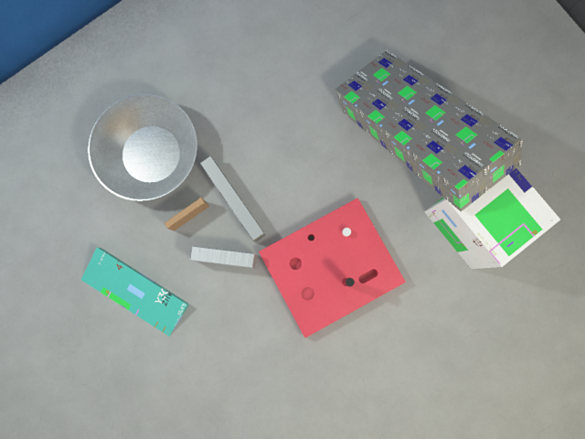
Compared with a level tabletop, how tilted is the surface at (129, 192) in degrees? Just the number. 54
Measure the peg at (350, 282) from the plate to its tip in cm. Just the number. 5.4
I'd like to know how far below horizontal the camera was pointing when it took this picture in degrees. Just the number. 83
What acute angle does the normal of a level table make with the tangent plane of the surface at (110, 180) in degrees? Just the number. 35
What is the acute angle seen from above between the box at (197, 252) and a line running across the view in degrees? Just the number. 7
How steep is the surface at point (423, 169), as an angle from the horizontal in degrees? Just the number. 90
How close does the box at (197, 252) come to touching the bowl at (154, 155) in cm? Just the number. 7.6
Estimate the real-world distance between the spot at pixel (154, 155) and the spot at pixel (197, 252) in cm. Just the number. 15.9
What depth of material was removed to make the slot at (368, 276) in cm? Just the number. 1.4
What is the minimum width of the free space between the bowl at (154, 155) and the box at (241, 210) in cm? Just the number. 0.9
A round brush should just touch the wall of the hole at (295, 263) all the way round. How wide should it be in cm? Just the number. 1.7
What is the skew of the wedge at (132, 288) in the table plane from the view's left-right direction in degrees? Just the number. 32
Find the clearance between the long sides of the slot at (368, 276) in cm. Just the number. 1.1
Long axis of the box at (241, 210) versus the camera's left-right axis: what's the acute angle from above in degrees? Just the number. 55
